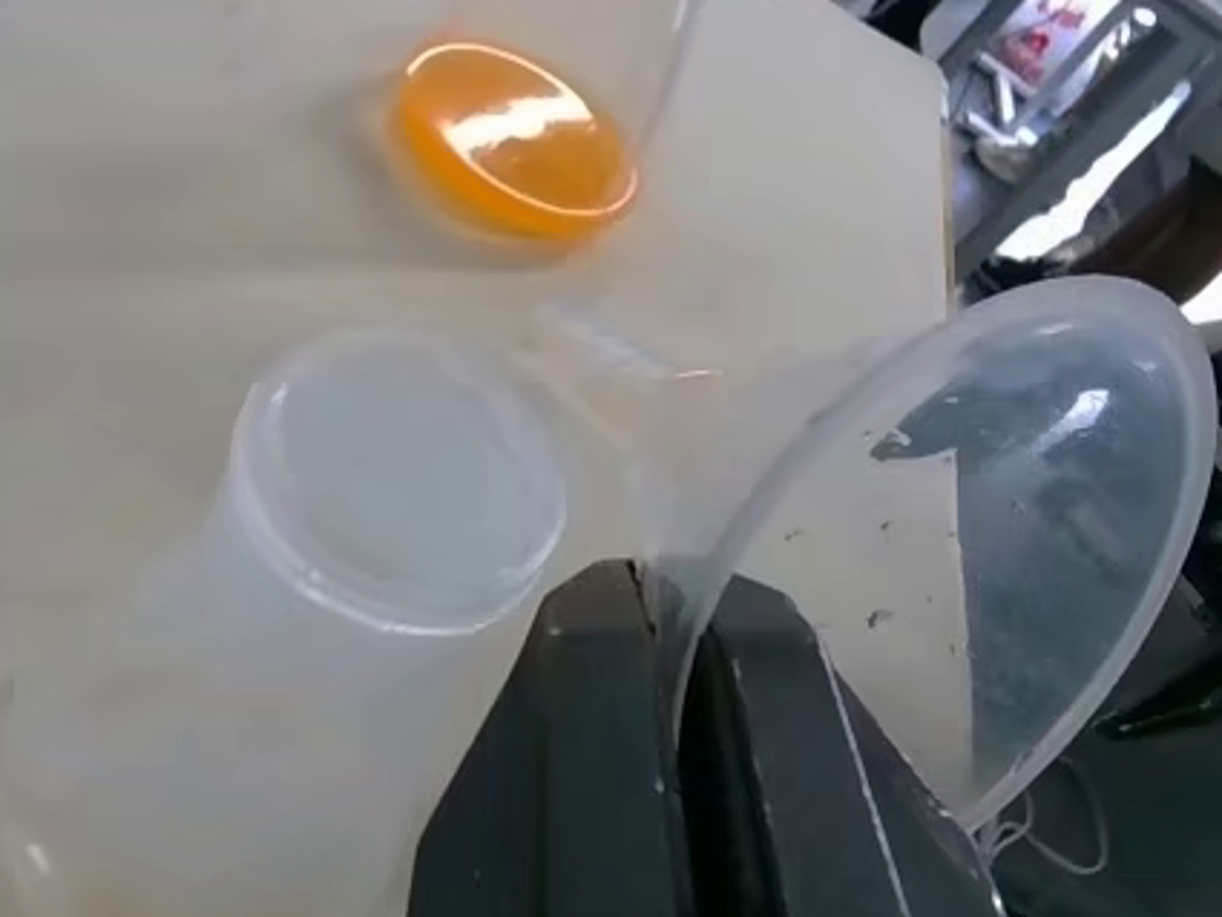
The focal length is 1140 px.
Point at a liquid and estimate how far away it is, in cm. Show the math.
Pixel: (498, 133)
Edge pixels: (402, 73), (618, 217)
Apparent size = sqrt((618 - 402)**2 + (217 - 73)**2) = 260 px
Actual size ~ 8.9 cm
Depth = focal length * actual size / apparent size = 1140 * 8.9 / 260 = 39.0 cm
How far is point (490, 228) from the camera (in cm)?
37.8
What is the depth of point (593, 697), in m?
0.070
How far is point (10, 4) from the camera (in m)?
0.336
